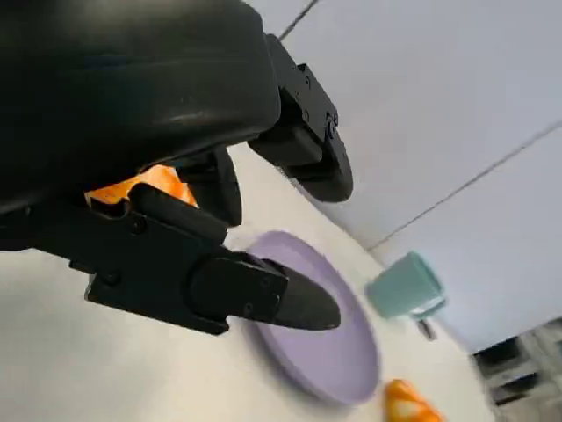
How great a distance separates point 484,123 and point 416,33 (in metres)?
0.176

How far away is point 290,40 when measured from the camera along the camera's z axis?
1.785 ft

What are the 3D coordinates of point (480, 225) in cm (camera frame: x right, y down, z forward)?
(35.6, 2.4, 62.8)

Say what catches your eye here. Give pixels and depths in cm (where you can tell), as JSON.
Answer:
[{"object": "plate", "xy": [325, 352], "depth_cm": 37.3}, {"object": "bun", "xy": [176, 186]}]

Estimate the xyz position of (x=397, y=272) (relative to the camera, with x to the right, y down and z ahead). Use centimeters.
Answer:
(17.2, 9.4, 53.4)

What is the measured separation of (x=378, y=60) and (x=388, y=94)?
55 millimetres

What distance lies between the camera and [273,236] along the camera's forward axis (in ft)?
1.336

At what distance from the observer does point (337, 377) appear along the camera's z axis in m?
0.355

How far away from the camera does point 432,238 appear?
66.3 cm

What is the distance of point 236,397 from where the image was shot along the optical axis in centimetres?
25.9

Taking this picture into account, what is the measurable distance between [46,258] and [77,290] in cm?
2.9

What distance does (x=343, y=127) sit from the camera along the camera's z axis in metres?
0.592

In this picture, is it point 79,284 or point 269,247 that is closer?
point 79,284

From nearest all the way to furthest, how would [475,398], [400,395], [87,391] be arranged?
[87,391] < [400,395] < [475,398]

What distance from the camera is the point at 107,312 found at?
0.746 ft

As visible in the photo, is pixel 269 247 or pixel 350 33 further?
pixel 350 33

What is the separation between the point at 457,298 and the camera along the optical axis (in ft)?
2.367

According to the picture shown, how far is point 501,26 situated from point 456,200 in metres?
0.276
